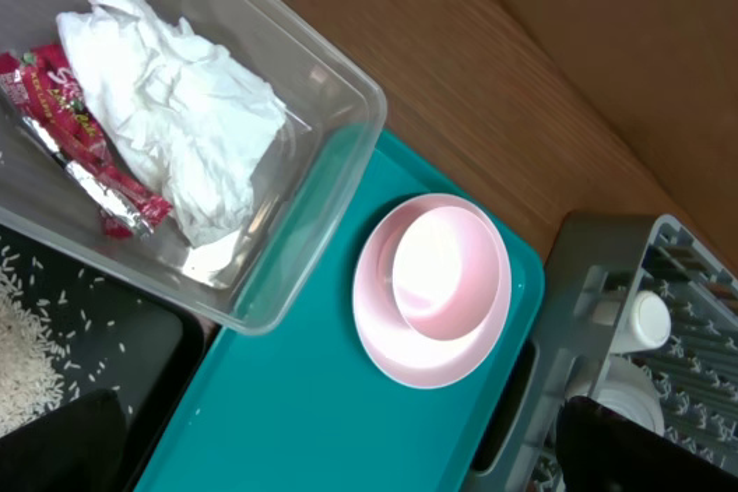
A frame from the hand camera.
How far is the red snack wrapper located at [35, 78] beyond where the jaws currently end, along the gripper axis? Report lengths in centimetres. Round it. Number only.
Answer:
22
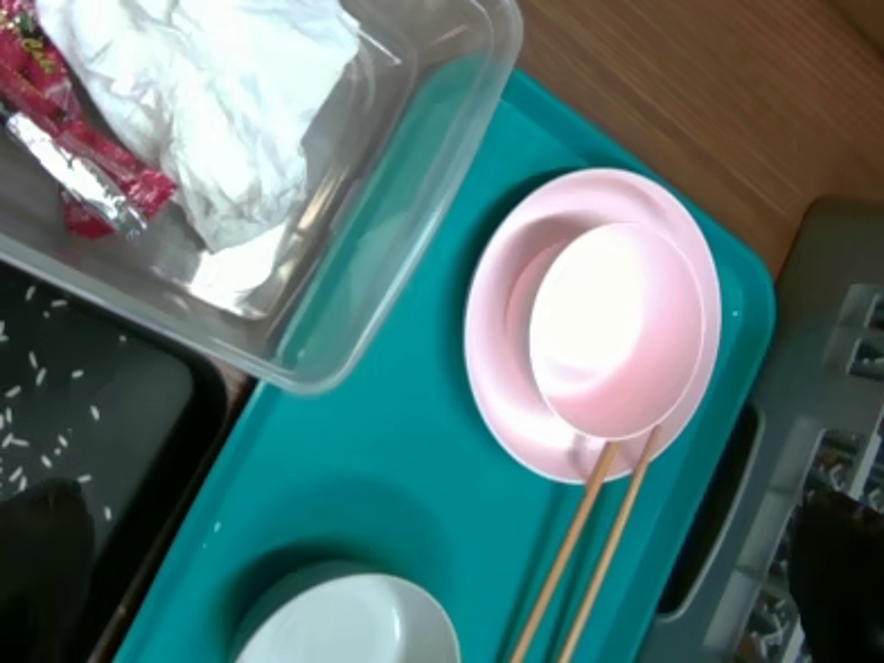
How far is the pink plate located at [594, 199] beyond where the jaws currently end, along the gripper axis? Report lengths in centimetres. Round it. Number only.
Answer:
33
